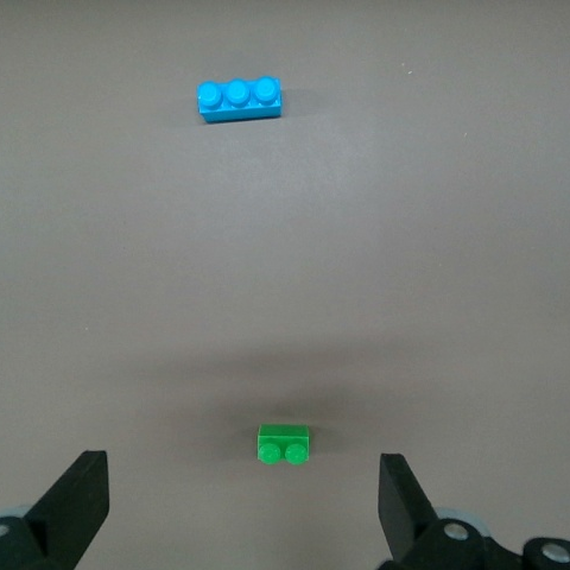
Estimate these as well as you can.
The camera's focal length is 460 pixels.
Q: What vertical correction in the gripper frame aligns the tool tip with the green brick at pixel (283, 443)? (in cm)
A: 15.7 down
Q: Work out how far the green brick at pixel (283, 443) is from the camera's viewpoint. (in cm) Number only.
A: 55.7
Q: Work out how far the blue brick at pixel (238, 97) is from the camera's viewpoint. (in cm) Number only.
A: 50.8
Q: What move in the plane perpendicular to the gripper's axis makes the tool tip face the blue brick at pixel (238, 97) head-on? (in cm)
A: 3.1 to the left, 24.4 up
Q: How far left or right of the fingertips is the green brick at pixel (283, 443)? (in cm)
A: 2.0 to the right
